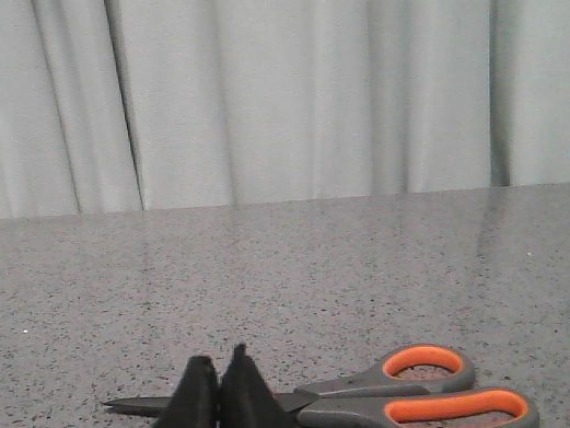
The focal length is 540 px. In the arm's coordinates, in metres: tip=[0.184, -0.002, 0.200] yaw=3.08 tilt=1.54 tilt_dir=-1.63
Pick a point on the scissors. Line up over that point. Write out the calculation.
Scissors: pixel (384, 400)
Spot straight below the gripper: below the image
Offset right in the image ≈ 0.072 m
Offset up in the image ≈ 0.111 m
Image right, in the arm's axes = (cos(yaw), sin(yaw)) = (cos(3.08), sin(3.08)) = (-0.998, 0.062)
Image up, in the arm's axes = (-sin(yaw), cos(yaw)) = (-0.062, -0.998)
Move = offset right × image right + offset up × image up = 0.072 × (-0.998, 0.062) + 0.111 × (-0.062, -0.998) = (-0.079, -0.106) m
New position = tip + move = (0.184, -0.002) + (-0.079, -0.106) = (0.105, -0.108) m
Distance to move = √((-0.079)² + (-0.106)²) = 0.132 m
Lined up to begin with (within 0.02 m)? 0.132 ≥ 0.02, so no
